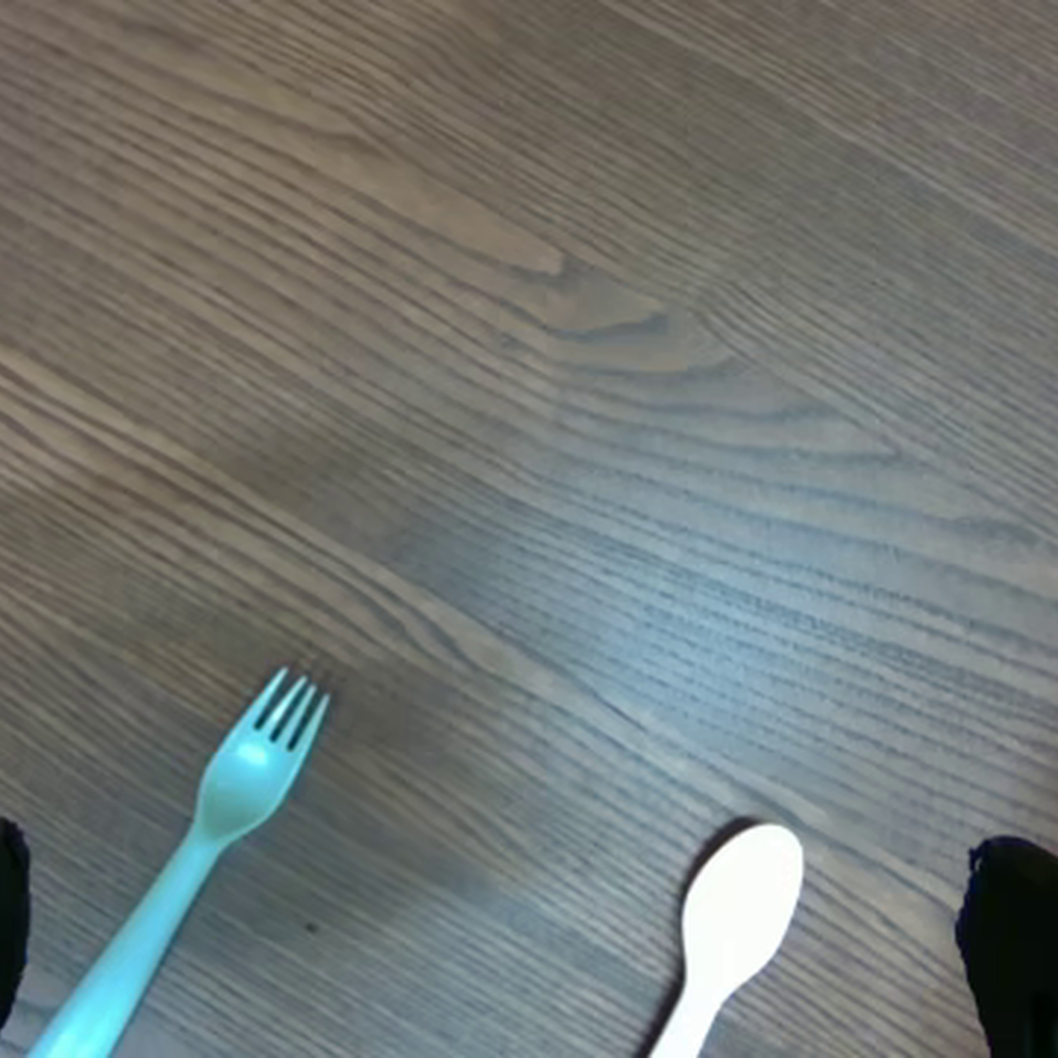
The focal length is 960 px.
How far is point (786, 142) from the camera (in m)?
0.335
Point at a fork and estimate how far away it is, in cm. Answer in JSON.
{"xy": [260, 753], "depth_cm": 29.7}
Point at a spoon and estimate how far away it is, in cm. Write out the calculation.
Location: (745, 891)
Opposite edges: (684, 931), (768, 958)
Size in pixels = √((768 - 684)² + (958 - 931)²) = 88 px
True size ≈ 2.8 cm
Depth = focal length · true size / size in pixels = 960 · 2.8 / 88 = 30.5 cm
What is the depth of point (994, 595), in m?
0.323
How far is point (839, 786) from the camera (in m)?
0.314
